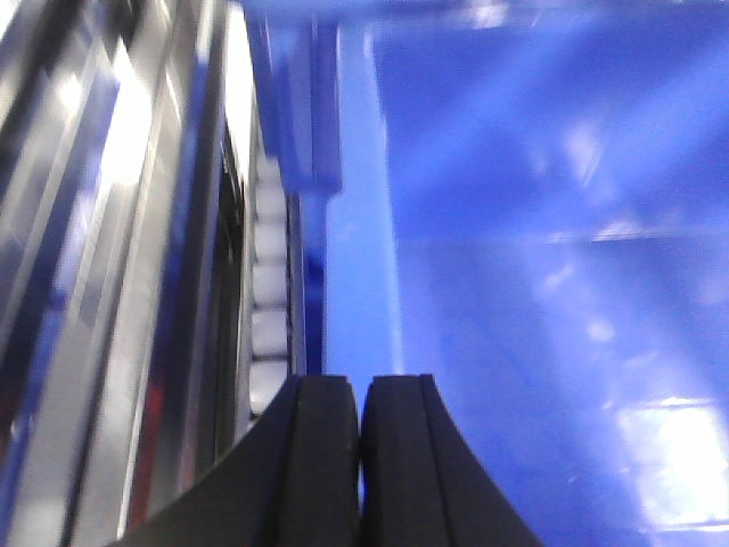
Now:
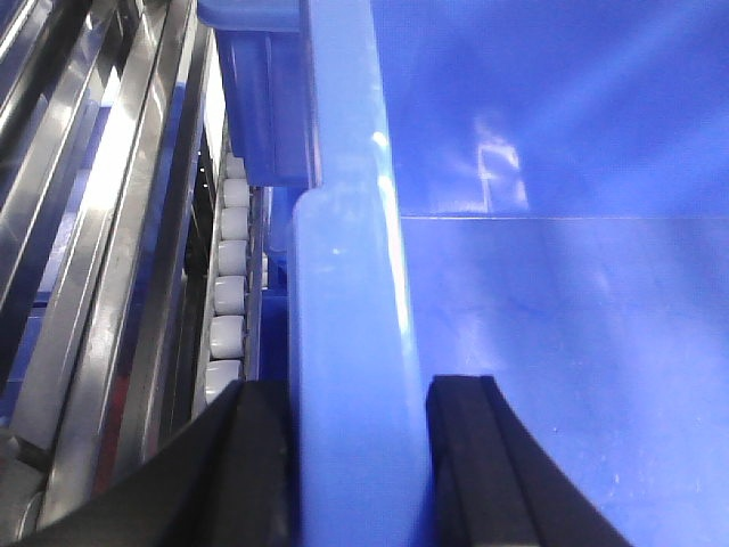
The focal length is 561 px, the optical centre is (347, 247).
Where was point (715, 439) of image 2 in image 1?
out of view
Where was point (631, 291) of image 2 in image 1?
out of view
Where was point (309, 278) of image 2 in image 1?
moved
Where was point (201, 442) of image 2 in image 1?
on the gripper
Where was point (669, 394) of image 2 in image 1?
out of view
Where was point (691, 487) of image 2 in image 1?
out of view
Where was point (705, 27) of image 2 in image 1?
out of view
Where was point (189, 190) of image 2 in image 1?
[211, 192]
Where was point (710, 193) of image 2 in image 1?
out of view
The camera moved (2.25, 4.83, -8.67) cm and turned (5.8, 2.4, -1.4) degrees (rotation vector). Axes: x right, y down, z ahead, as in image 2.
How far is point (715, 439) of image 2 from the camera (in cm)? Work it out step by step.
Match in image 1: out of view, so can't triangulate
Estimated depth: about 27.5 cm
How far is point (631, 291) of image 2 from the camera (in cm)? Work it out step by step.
Match in image 1: out of view, so can't triangulate
Estimated depth: about 32.1 cm
